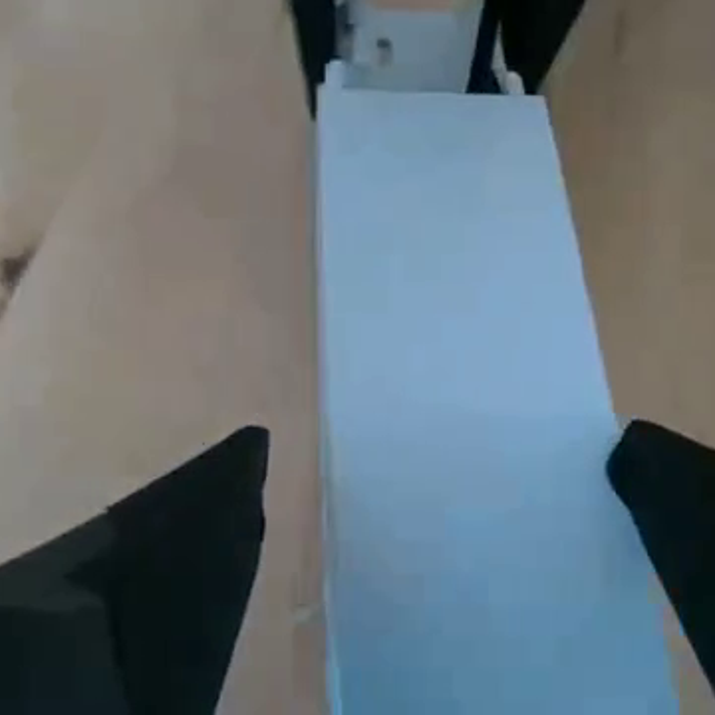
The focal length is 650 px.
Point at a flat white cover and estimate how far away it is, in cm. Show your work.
Position in the image: (451, 378)
Endpoints: (322, 405), (608, 397)
Apparent size = √((608 - 322)² + (405 - 397)²) = 286 px
True size ≈ 4.9 cm
Distance from the camera = focal length × true size / apparent size = 650 × 4.9 / 286 = 11.1 cm
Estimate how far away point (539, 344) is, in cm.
11.4
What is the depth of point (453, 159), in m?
0.128
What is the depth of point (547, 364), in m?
0.113
